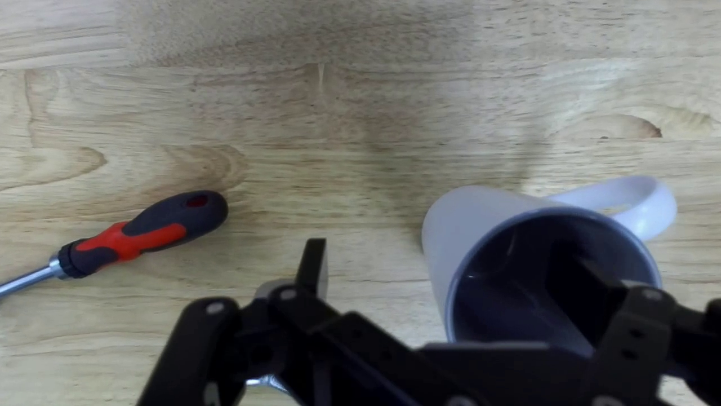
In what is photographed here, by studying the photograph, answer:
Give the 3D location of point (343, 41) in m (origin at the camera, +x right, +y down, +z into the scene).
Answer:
(-0.012, -0.104, 0.264)

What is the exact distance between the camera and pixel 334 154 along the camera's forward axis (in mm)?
276

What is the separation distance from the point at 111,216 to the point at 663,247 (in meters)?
0.381

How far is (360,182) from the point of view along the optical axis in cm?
27.9

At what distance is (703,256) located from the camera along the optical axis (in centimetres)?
28.6

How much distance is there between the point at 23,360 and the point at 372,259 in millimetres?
268

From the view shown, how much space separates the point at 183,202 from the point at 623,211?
0.236 m

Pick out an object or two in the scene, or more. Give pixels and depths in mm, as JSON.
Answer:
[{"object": "screwdriver", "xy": [132, 239], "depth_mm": 259}, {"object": "cup", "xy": [507, 277], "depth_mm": 273}]

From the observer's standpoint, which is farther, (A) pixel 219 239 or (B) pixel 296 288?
(A) pixel 219 239

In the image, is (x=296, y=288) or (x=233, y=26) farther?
(x=233, y=26)

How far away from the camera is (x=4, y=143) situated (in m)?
0.277

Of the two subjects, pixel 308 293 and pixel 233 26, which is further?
pixel 233 26

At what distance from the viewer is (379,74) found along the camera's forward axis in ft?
0.875

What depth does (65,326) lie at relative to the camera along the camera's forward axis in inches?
11.81

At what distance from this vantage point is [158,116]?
0.273m

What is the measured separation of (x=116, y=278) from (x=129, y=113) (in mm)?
117

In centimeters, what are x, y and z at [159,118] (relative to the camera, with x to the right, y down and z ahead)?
(-13.4, -5.7, 27.3)

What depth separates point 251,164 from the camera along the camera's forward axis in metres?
0.278
